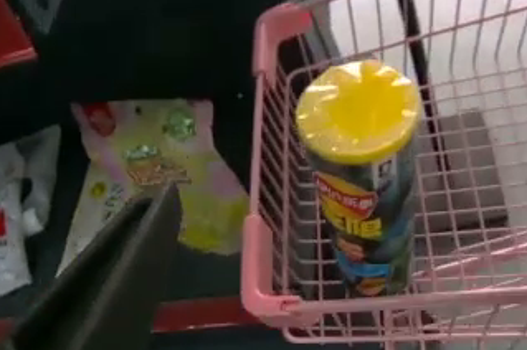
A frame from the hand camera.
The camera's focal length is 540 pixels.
The breadth of the yellow lid at pixel 357,104 is about 67mm.
